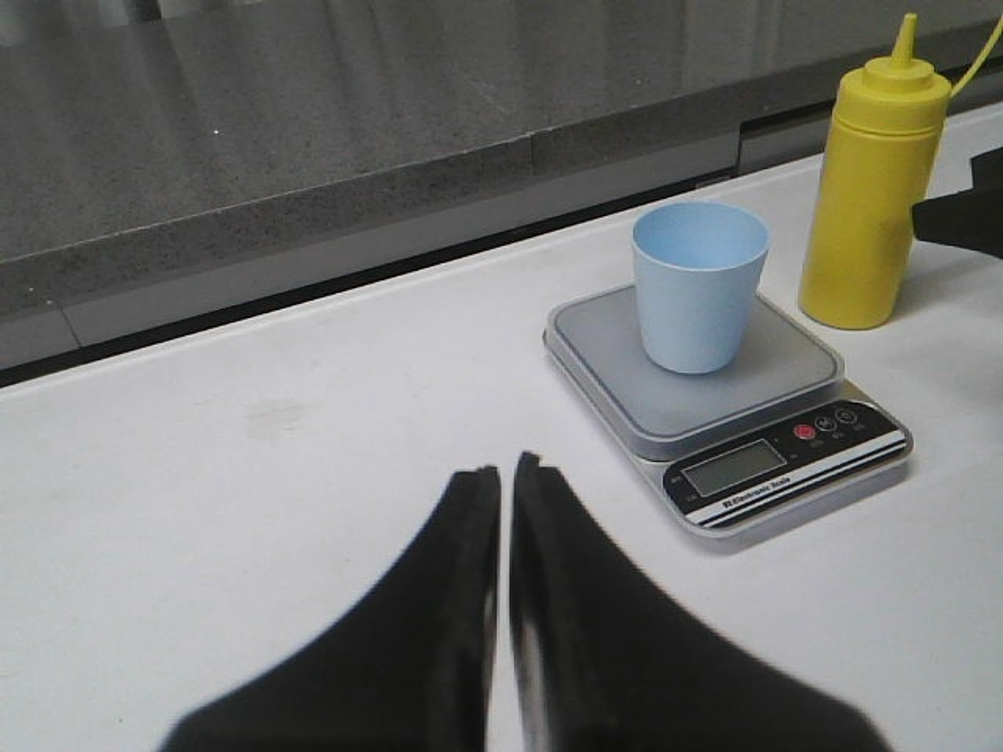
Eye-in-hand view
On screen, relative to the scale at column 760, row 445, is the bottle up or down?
Up.
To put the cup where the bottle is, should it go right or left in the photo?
Right.
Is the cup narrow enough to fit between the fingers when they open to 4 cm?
No.
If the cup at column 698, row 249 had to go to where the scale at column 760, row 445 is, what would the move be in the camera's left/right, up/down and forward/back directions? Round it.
Right by 3 cm; down by 11 cm; back by 3 cm.
